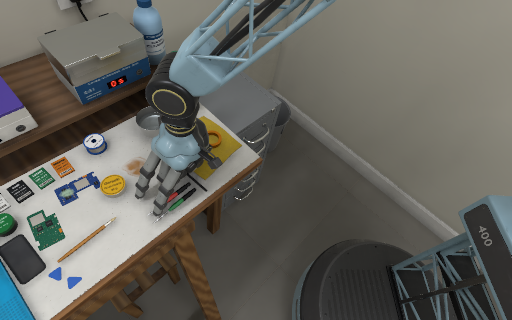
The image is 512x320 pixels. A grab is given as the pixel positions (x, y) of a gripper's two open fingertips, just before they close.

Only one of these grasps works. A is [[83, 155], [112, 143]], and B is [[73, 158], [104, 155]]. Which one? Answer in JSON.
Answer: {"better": "A", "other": "slips"}

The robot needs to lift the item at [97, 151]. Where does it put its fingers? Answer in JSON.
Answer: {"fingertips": [[81, 151], [110, 140]]}

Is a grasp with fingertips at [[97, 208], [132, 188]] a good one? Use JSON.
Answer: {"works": false, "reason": "slips"}

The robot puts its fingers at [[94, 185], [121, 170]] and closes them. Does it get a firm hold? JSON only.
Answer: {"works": false, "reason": "slips"}

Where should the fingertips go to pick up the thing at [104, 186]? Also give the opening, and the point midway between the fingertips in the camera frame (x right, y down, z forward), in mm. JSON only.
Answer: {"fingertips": [[98, 195], [130, 180]], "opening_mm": 74, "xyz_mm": [-328, 64, 677]}

